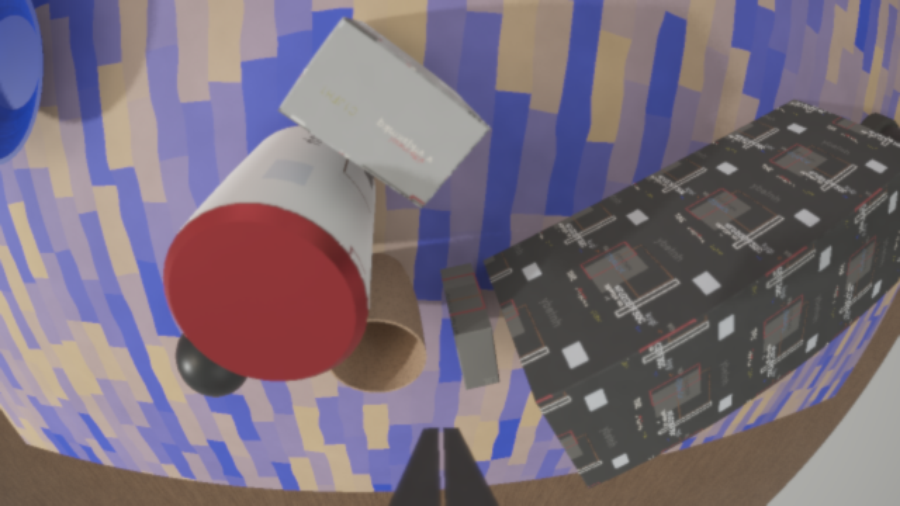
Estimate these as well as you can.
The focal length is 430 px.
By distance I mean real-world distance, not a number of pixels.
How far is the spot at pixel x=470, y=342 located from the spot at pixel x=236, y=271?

about 122 mm

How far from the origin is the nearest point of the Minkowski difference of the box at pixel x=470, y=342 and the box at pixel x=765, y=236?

about 7 mm

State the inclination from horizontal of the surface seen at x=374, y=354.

about 87 deg

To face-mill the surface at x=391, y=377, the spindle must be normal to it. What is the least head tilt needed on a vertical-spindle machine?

about 90 deg

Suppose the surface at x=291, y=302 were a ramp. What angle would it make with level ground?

about 0 deg

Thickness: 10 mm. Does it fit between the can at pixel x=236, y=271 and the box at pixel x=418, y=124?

yes

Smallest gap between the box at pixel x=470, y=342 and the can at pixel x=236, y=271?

about 54 mm

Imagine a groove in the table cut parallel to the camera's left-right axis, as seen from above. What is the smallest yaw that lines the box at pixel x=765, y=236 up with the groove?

about 27 deg

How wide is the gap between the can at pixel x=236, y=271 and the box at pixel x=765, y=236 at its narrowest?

about 74 mm

